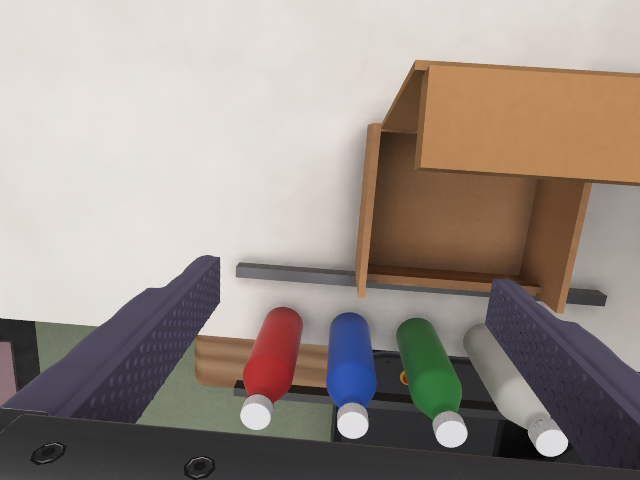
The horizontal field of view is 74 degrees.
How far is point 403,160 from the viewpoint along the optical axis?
0.575 meters

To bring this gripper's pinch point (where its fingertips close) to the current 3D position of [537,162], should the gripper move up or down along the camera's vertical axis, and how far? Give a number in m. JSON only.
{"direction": "up", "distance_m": 0.070}

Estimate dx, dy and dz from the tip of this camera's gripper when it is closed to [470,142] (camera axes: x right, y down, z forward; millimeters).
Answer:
(74, -82, 49)

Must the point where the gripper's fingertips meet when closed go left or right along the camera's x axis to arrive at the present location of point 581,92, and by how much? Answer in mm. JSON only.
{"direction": "right", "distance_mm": 137}

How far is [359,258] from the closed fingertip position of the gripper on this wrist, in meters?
0.328

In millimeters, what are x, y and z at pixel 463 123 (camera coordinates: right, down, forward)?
(85, -69, 254)

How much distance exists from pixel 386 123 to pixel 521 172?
0.642 ft

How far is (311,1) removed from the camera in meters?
0.541

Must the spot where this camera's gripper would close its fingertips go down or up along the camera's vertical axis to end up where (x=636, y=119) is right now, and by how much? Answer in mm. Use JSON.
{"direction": "up", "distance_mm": 95}

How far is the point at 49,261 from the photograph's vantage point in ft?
2.118

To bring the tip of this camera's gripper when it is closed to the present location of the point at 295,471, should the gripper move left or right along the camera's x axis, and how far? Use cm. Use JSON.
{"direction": "left", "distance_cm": 2.0}

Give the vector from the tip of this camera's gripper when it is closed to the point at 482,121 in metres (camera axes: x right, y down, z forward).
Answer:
(0.080, -0.095, 0.047)

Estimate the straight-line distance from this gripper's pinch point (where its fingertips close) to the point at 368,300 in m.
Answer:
0.438

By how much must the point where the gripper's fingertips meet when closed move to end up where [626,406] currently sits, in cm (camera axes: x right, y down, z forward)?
(6.2, 1.8, -9.8)

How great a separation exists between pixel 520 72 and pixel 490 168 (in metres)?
0.058

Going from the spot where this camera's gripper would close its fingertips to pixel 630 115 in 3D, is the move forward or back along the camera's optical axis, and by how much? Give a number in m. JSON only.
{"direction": "forward", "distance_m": 0.044}

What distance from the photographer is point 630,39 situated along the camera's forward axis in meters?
0.533

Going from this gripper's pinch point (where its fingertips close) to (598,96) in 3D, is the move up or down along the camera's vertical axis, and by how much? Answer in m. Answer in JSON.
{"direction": "up", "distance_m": 0.108}

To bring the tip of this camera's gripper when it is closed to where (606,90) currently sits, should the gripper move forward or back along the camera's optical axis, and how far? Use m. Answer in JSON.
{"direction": "forward", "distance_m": 0.044}

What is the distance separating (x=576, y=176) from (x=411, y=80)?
11.8cm
